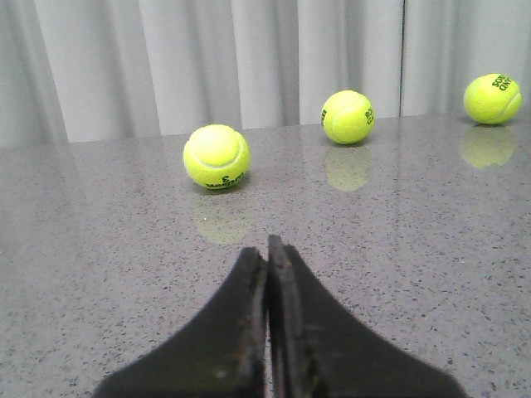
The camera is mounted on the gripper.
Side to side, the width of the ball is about 0.068 m.
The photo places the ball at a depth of 0.396 m.
